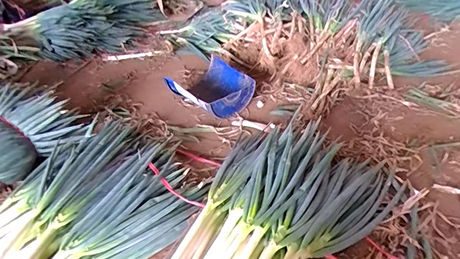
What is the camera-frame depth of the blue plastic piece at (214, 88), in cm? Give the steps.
Edge pixels: (164, 77), (233, 115)
Physical span parallel to the image plane ≈ 39.3 cm
Apparent span = √((233 − 164)² + (115 − 77)²) = 79 px
Focal length ≈ 330 px
Depth = focal length × physical span ÷ apparent span = 330 × 39.3 ÷ 79 = 164.2 cm
